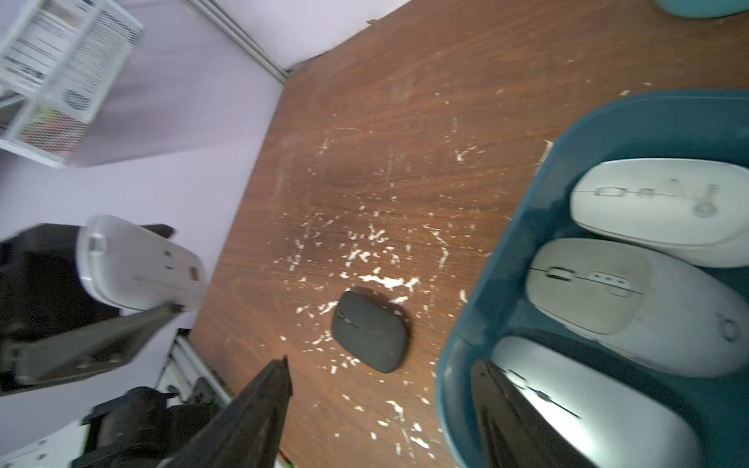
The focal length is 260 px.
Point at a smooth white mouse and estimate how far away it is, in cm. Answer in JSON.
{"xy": [628, 296], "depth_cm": 15.3}
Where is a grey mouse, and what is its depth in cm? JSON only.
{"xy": [368, 330], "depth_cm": 27.8}
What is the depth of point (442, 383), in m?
0.178
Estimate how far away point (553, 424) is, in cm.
16.5
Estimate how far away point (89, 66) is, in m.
0.401
